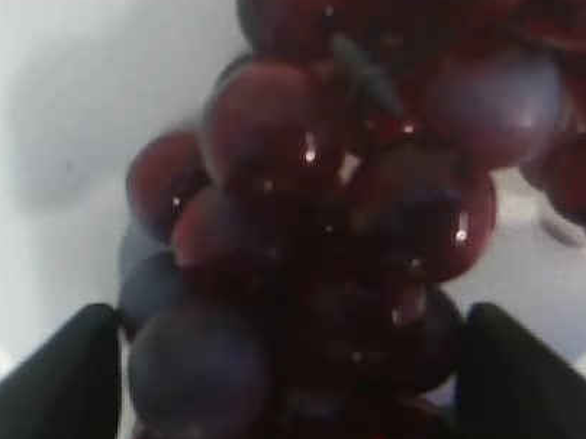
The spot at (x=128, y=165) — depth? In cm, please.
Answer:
Roughly 12.1 centimetres from the viewpoint.
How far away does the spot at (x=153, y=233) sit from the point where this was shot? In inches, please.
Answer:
4.4 inches.
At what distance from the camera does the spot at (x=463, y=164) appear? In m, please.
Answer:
It's about 0.093 metres away.
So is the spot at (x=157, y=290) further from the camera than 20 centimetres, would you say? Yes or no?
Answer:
no
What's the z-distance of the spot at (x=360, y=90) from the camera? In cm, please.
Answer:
Looks like 9.7 centimetres.
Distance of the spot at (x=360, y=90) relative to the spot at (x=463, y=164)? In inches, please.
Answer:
approx 0.7 inches
